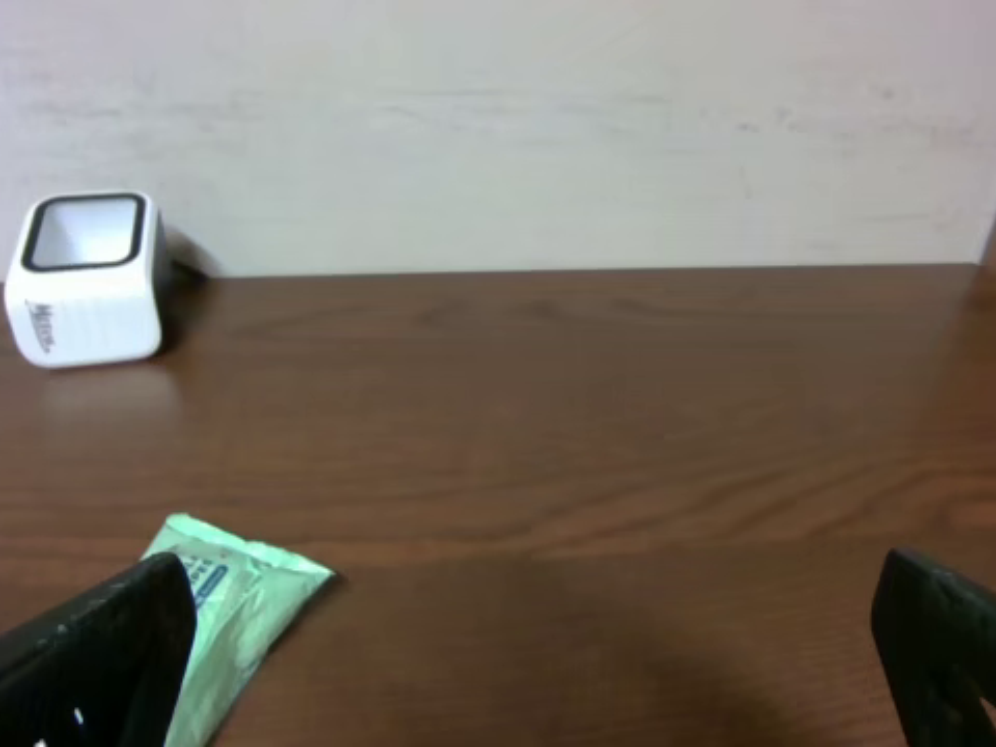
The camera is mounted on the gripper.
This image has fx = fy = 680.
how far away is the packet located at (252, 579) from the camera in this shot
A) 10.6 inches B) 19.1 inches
A
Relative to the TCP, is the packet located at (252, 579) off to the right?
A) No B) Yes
A
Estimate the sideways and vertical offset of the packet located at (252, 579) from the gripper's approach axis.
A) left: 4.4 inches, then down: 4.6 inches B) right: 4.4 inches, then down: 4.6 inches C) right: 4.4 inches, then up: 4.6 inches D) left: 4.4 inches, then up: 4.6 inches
A
